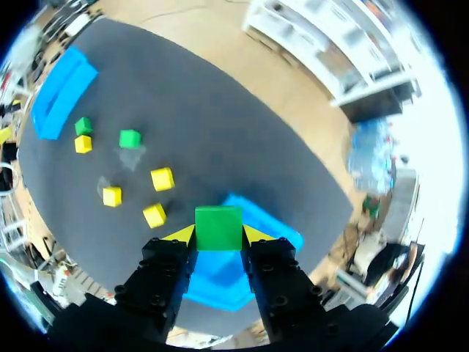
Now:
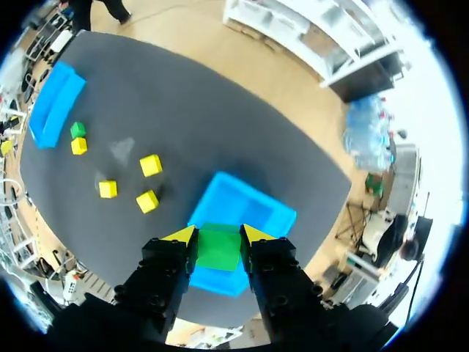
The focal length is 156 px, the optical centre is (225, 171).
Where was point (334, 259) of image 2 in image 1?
[324, 275]
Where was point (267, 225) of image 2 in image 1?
hidden
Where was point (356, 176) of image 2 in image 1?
[355, 198]
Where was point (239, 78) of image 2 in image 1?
[252, 88]
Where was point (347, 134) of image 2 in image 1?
[351, 155]
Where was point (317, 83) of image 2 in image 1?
[328, 101]
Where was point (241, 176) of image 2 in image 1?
[253, 198]
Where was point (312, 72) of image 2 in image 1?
[324, 90]
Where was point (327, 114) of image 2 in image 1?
[334, 134]
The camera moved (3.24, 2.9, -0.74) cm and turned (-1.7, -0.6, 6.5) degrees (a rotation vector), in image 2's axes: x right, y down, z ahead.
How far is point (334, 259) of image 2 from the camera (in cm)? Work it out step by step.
In image 1: (324, 275)
Lens distortion: too large to triangulate
Depth by eye ~ 115.9 cm
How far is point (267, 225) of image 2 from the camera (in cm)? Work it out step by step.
In image 1: hidden, so can't triangulate
Depth by eye ~ 32.0 cm
